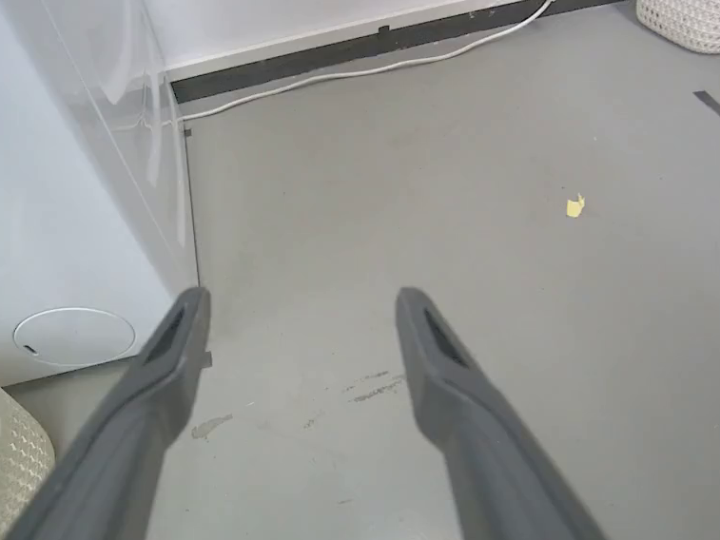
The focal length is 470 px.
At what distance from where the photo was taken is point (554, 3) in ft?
3.231

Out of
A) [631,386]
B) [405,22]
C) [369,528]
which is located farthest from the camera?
[405,22]

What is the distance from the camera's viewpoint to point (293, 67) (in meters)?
0.873

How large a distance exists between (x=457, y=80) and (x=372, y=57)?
160 millimetres

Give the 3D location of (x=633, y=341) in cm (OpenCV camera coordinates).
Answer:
(31.7, 8.5, 58.4)

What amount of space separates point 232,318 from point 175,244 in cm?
12.2

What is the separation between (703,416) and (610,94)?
563 mm

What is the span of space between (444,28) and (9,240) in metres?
0.818

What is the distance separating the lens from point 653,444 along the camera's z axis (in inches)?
19.77

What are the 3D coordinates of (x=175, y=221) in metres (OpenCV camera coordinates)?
(-0.233, -0.064, 0.577)

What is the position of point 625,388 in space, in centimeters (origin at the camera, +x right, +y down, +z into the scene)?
(29.0, 13.1, 54.5)

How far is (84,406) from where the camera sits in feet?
1.666

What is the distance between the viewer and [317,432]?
51.6 centimetres

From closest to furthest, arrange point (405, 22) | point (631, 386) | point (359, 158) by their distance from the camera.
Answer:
point (631, 386)
point (359, 158)
point (405, 22)

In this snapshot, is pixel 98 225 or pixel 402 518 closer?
pixel 98 225

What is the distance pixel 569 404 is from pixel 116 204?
0.504m

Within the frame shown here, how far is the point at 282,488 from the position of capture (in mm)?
475

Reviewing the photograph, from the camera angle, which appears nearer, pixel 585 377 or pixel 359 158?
pixel 585 377

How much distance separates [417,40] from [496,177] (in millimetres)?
345

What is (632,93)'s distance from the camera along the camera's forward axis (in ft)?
2.837

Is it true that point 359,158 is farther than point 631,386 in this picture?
Yes

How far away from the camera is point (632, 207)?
72.2 centimetres

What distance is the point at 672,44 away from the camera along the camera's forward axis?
3.170 feet
